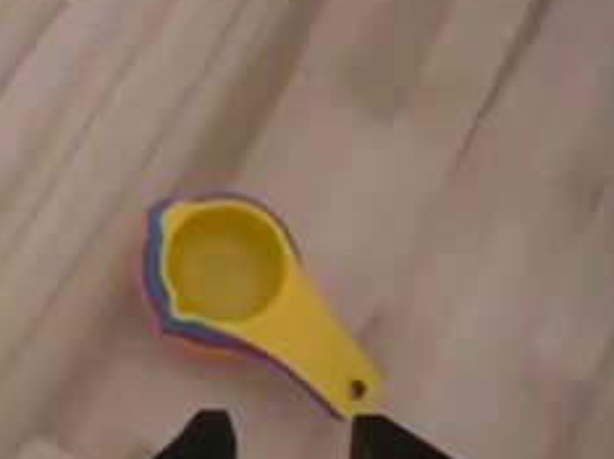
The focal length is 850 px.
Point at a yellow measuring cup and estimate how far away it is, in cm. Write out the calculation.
Location: (234, 297)
Endpoints: (239, 353), (293, 239)
Span in the image = √((293 - 239)² + (353 - 239)²) = 126 px
Real span ≈ 6.3 cm
Distance from the camera = focal length × real span / span in the image = 850 × 6.3 / 126 = 42.5 cm
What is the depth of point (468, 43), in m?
0.547
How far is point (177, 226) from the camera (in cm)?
42.8
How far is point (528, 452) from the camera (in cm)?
49.3
